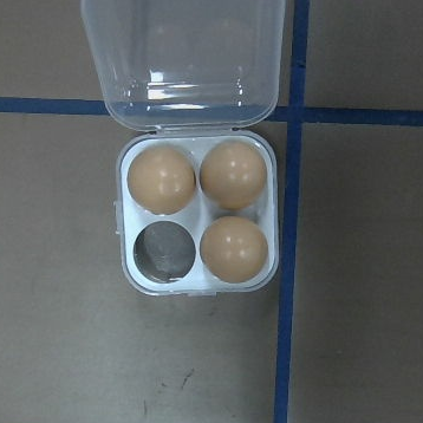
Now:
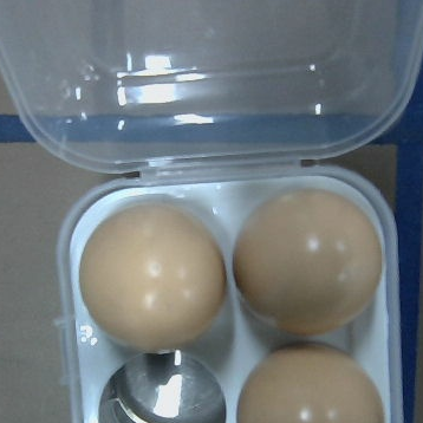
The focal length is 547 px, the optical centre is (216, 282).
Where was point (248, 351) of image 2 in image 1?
[206, 220]
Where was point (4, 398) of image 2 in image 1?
[79, 252]
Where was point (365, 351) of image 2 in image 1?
[262, 223]
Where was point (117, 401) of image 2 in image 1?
[141, 247]
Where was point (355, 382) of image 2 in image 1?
[252, 229]
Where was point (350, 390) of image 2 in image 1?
[249, 232]
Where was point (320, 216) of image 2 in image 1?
[237, 152]
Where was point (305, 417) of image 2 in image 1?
[228, 241]
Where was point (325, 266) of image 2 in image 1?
[238, 174]
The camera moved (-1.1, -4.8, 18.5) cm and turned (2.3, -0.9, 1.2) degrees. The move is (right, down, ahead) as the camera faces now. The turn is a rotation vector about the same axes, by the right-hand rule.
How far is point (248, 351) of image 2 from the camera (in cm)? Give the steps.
Match in image 1: (206, 220)
Lens distortion: small
With the camera's turn undone = (206, 220) rotated by (-2.3, 0.9, -1.2) degrees = (214, 242)
Parallax in y = 242 - 351 = -109 px
Pixels from centre = 242 - 282 = -40 px
Depth = (focal length · move down - pixels from centre · move ahead) / parallax = (547 · (-4.8) - (-40) · 18.5) / (-109) = (-2625.6 - (-740)) / (-109) = -1885.6 / (-109) = 17.3 cm
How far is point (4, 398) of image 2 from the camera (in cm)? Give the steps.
Match in image 1: (79, 252)
Lens distortion: small
With the camera's turn undone = (79, 252) rotated by (-2.3, 0.9, -1.2) degrees = (88, 277)
Parallax in y = 277 - 398 = -121 px
Pixels from centre = 277 - 282 = -5 px
Depth = (focal length · move down - pixels from centre · move ahead) / parallax = (547 · (-4.8) - (-5) · 18.5) / (-121) = (-2625.6 - (-92.5)) / (-121) = -2533.1 / (-121) = 20.9 cm
